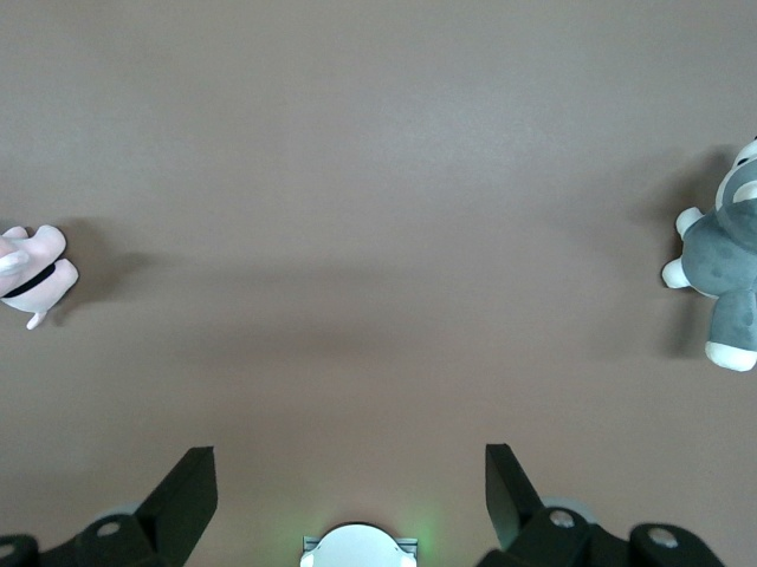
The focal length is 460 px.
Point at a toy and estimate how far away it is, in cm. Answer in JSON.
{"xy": [36, 280], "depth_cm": 60.2}
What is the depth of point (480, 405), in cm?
68.5
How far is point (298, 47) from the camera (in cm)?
59.2
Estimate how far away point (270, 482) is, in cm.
72.4
